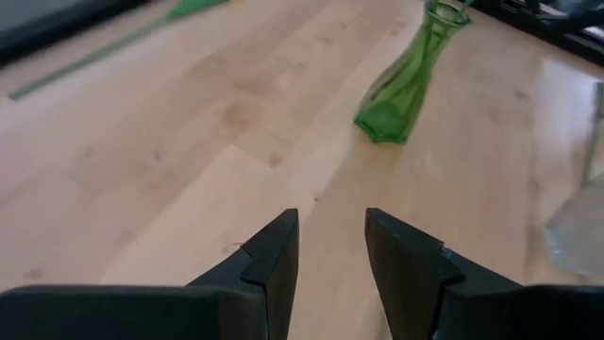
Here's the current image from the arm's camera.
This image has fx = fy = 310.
Estimate, in the real 3D scene, the distance from the spot at pixel (x=40, y=53) to the green vase at (x=406, y=80). (Unit: cm)

Around 35.1 cm, point to point.

Can you tell how far the green vase at (x=406, y=80) is from the camera? (Unit: cm)

Roughly 27.4 cm from the viewpoint.

What depth would a depth sensor at the camera report for the spot at pixel (x=40, y=53)? (Unit: cm)

Maybe 29.4 cm.

